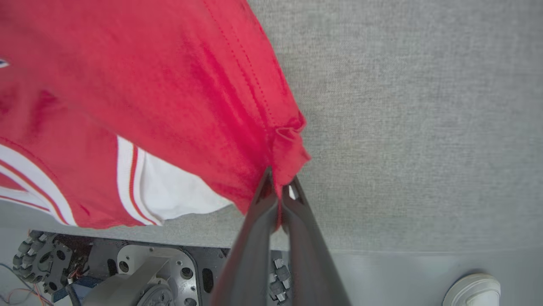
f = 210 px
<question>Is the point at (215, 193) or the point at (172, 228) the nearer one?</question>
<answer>The point at (215, 193) is in front.</answer>
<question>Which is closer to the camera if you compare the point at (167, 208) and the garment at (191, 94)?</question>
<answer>The garment at (191, 94).</answer>
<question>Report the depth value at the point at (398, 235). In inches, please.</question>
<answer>It's about 5.1 inches away.</answer>
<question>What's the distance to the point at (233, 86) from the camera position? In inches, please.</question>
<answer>That's 4.1 inches.</answer>
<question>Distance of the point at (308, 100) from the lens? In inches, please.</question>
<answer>I'd estimate 4.6 inches.</answer>
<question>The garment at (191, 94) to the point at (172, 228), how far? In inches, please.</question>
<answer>Approximately 4.2 inches.</answer>
